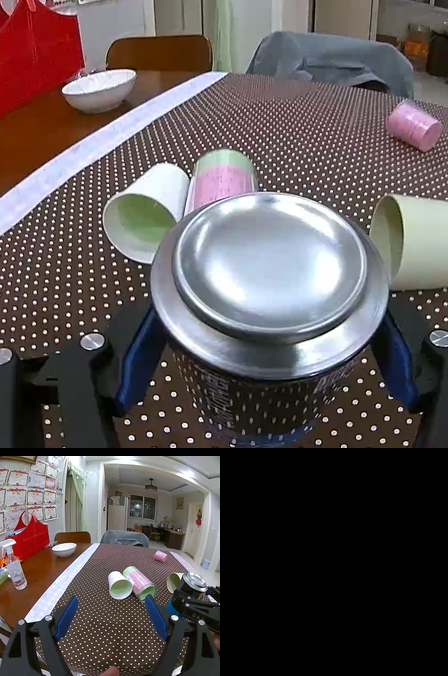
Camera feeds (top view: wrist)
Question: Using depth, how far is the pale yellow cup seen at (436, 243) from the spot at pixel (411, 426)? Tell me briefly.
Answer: Somewhere around 5.3 inches.

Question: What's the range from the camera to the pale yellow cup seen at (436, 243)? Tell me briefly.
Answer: It's roughly 8.2 inches from the lens.

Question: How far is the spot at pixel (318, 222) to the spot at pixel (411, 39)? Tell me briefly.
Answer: Somewhere around 197.4 inches.

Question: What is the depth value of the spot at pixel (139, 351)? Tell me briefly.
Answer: Roughly 3.3 inches from the viewpoint.

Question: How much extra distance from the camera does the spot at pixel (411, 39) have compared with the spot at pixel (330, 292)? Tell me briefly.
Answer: 138.0 inches farther.

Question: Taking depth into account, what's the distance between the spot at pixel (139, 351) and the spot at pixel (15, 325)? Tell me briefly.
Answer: They're about 9.2 inches apart.

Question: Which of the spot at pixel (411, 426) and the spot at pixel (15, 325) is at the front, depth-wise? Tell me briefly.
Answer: The spot at pixel (411, 426), I think.

